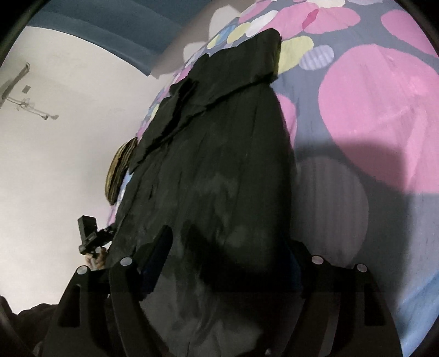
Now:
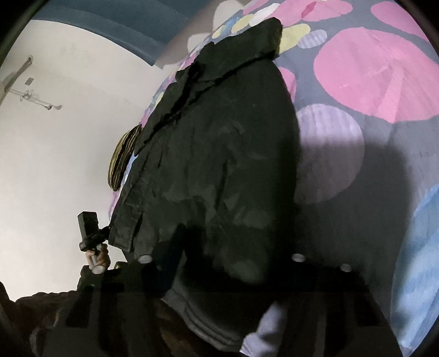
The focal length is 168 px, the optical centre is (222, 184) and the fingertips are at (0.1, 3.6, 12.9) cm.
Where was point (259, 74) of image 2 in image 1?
[254, 105]
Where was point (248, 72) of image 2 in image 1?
[241, 100]
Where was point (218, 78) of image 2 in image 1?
[209, 104]
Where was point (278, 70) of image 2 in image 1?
[277, 99]
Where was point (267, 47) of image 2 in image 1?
[264, 69]
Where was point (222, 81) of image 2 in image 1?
[214, 106]
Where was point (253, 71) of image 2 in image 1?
[248, 99]
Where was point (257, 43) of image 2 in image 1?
[252, 63]
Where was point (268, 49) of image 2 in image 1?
[265, 72]
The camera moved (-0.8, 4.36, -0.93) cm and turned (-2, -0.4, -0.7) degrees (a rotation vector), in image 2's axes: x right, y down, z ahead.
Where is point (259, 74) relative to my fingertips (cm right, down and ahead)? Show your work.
Match in image 1: (254, 105)
Lens distortion: too large to triangulate
Estimated depth ≈ 16.5 cm
Right of the camera ≈ 4.4 cm
Down from the camera ≈ -13.0 cm
Offset = (right, down, depth) − fingertips = (4.4, -13.0, 16.5) − (0.1, 3.6, 12.9) = (4.3, -16.6, 3.6) cm
If I closed now, would that point be between the fingertips? no
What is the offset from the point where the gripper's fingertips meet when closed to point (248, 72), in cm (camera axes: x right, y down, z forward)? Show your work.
Match in image 1: (241, 100)
Lens distortion: too large to triangulate
Estimated depth ≈ 18.2 cm
Right of the camera ≈ 3.4 cm
Down from the camera ≈ -14.6 cm
Offset = (right, down, depth) − fingertips = (3.4, -14.6, 18.2) − (0.1, 3.6, 12.9) = (3.3, -18.2, 5.3) cm
If I closed now, would that point be between the fingertips? no
